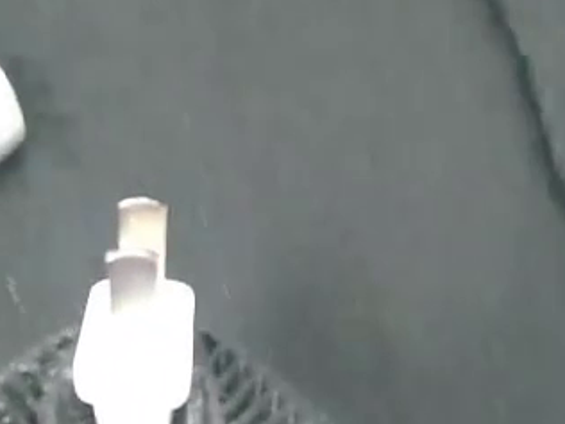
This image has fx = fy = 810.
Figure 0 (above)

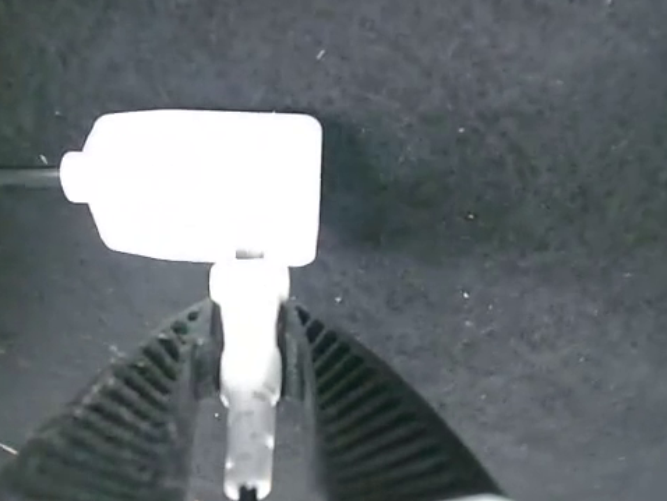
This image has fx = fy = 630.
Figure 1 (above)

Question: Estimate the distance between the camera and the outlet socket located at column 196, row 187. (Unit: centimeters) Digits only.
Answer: 12.4

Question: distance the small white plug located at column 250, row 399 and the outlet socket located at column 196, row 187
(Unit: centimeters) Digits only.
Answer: 4.3

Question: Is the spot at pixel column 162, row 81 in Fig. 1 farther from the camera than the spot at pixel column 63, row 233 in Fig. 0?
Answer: No.

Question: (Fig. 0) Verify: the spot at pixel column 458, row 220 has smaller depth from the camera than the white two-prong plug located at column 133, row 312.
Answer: No.

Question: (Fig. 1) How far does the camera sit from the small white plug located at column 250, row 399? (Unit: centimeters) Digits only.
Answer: 12.1

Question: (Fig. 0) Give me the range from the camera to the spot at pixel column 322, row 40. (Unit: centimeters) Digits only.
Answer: 19.1

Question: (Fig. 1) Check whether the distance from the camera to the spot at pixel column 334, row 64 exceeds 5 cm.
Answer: Yes.

